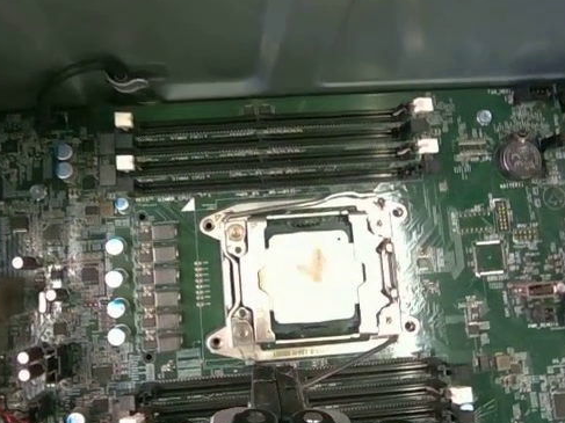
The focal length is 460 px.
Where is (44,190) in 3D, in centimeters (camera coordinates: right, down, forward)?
(-11.6, -1.0, 21.4)

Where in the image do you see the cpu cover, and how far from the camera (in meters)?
(383,275), 0.225 meters

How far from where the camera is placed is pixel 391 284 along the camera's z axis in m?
0.225

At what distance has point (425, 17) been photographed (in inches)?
6.81

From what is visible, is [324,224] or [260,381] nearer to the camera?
[260,381]

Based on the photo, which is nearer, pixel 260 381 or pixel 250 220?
pixel 260 381

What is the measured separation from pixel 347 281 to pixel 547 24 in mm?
136

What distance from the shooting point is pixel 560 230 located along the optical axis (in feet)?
0.806

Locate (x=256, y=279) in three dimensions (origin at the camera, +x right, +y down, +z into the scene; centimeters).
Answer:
(-1.2, 3.2, 21.6)

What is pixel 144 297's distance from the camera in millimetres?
215

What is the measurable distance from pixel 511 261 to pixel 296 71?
144mm

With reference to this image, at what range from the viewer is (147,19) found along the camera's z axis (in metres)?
0.157

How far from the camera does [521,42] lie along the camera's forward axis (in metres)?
0.204

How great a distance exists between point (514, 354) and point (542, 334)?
0.058 ft

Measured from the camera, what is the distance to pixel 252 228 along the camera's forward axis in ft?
0.717

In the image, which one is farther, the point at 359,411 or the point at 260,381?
the point at 359,411

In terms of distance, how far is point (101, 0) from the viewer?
0.143 m

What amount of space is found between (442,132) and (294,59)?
0.093 metres
